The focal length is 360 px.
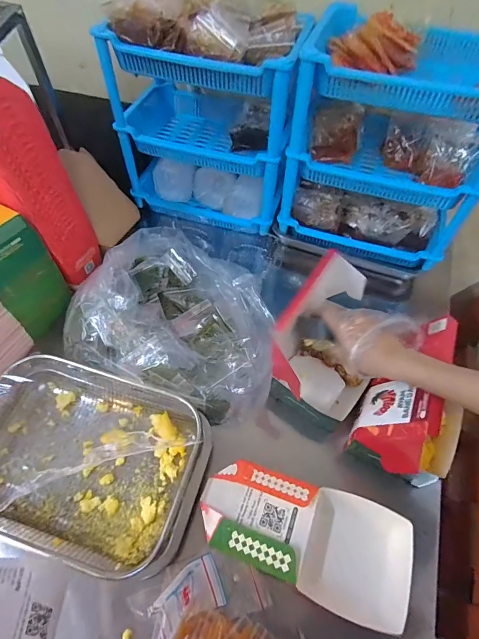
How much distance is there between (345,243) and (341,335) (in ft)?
0.887

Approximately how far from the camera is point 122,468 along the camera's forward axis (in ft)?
1.619

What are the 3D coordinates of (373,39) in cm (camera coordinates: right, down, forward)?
(18.9, -39.6, 50.8)

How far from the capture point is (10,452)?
0.494 meters

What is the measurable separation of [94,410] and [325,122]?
61.3 centimetres

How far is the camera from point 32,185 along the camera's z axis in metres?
0.520

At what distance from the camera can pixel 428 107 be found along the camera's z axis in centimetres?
46.9

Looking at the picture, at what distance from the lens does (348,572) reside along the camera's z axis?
444 mm

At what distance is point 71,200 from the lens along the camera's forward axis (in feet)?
1.950

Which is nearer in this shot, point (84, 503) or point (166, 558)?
point (166, 558)

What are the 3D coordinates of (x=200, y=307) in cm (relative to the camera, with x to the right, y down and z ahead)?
(-6.7, -2.0, 60.9)

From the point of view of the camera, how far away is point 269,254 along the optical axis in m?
0.724

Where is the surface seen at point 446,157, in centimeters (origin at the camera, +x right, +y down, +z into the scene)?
(33.6, -26.2, 58.1)

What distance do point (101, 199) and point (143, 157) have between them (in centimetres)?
11.5

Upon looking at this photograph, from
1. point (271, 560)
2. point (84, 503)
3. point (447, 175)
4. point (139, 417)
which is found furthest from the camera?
point (447, 175)

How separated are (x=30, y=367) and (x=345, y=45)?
0.652 meters

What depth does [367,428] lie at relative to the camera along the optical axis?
0.462 m

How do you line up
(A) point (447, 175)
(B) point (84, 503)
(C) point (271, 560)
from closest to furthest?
(C) point (271, 560) < (B) point (84, 503) < (A) point (447, 175)

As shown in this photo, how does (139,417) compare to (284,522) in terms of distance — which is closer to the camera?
(284,522)

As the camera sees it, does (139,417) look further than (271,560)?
Yes

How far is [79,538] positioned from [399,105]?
692mm

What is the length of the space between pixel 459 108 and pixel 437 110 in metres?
0.025

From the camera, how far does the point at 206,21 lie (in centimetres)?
50.3
